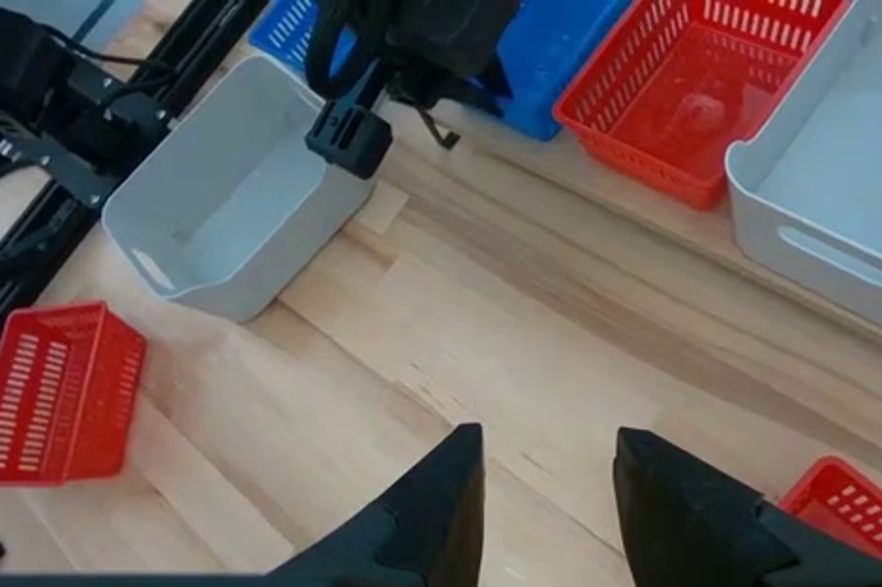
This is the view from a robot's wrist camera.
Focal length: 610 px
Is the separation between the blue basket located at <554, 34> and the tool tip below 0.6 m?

yes

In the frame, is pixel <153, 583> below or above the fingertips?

below

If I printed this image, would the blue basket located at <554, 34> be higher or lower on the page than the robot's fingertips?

higher

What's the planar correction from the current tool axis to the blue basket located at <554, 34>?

0.033 m right / 0.115 m up

